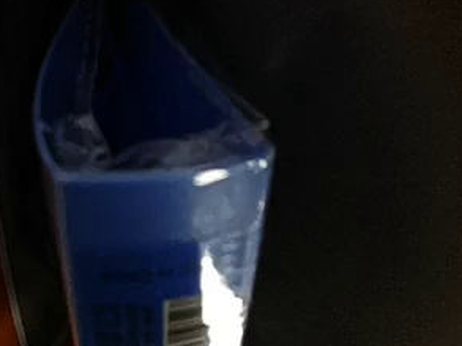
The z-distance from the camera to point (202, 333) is 59 millimeters.
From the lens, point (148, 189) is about 48 millimeters away.
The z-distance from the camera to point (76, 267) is 51 millimeters.
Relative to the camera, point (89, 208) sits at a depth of 48 millimeters.
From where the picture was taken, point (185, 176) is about 49 millimeters away.
